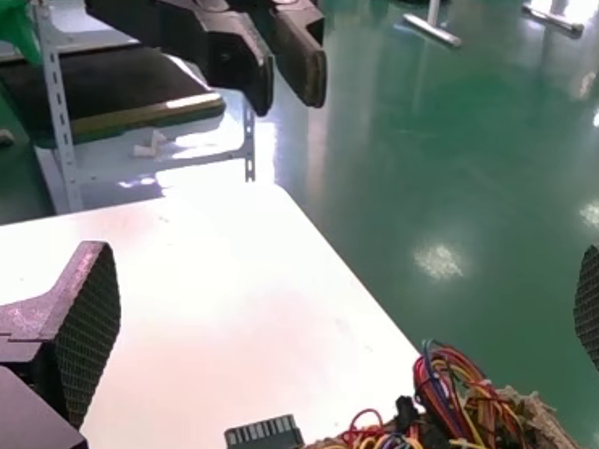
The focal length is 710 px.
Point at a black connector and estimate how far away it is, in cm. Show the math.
Location: (263, 438)
Endpoints: (227, 448), (298, 431)
Size in pixels = √((298 - 227)² + (448 - 431)²) = 73 px
True size ≈ 3.9 cm
Distance from the camera = focal length × true size / size in pixels = 710 × 3.9 / 73 = 37.9 cm
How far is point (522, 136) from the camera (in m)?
2.887
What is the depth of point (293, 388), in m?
0.781
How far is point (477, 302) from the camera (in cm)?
200.8
